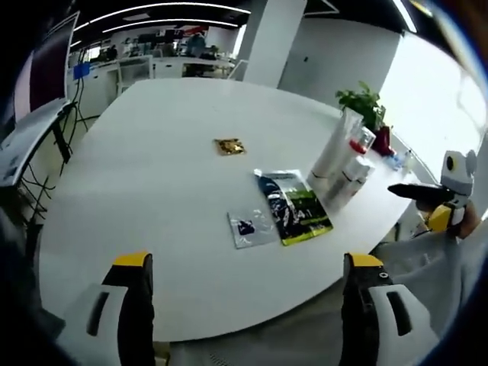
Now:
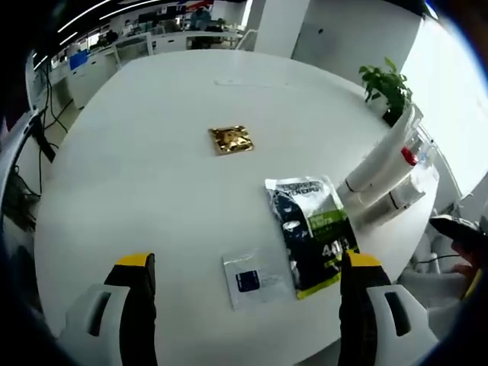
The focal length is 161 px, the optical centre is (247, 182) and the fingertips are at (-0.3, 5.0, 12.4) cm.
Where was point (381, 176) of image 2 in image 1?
[337, 164]
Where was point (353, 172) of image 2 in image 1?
[316, 163]
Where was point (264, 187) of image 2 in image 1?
[253, 174]
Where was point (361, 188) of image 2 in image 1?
[323, 175]
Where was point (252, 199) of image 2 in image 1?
[246, 182]
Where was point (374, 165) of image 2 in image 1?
[329, 154]
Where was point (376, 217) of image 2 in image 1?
[336, 193]
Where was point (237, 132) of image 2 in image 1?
[234, 142]
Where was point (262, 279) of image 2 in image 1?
[256, 228]
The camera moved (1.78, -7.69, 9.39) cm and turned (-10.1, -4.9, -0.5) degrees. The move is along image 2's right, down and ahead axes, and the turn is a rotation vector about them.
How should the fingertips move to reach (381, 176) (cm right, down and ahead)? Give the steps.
Match in image 1: (337, 164)
Lens distortion: noticeable, but triangulation still works here
Corrected for the turn = (337, 164) rotated by (10.1, 4.9, 0.5) degrees = (360, 133)
Disparity in y = 133 − 176 = -43 px
Pixels from centre = 133 − 182 = -49 px
Depth = (focal length × move down − pixels from centre × move ahead) ÷ disparity = (161 × (-7.69) − (-49) × 9.39) ÷ (-43) = (-1238.09 − (-460.11)) ÷ (-43) = -777.98 ÷ (-43) = 18.1 cm
Right of the camera ≈ 20.4 cm
Down from the camera ≈ -0.9 cm
From the fingertips = (right, down, depth) − fingertips = (20.4, -0.9, 18.1) − (-0.3, 5.0, 12.4) = (20.7, -5.9, 5.7) cm
If I closed now, would that point be between the fingertips? no
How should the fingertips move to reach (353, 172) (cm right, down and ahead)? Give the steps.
Match in image 1: (316, 163)
Lens distortion: noticeable, but triangulation still works here
Corrected for the turn = (316, 163) rotated by (10.1, 4.9, 0.5) degrees = (336, 133)
Disparity in y = 133 − 172 = -39 px
Pixels from centre = 133 − 182 = -49 px
Depth = (focal length × move down − pixels from centre × move ahead) ÷ disparity = (161 × (-7.69) − (-49) × 9.39) ÷ (-39) = (-1238.09 − (-460.11)) ÷ (-39) = -777.98 ÷ (-39) = 19.9 cm
Right of the camera ≈ 15.6 cm
Down from the camera ≈ -1.4 cm
From the fingertips = (right, down, depth) − fingertips = (15.6, -1.4, 19.9) − (-0.3, 5.0, 12.4) = (15.9, -6.4, 7.5) cm
If I closed now, would that point be between the fingertips? no
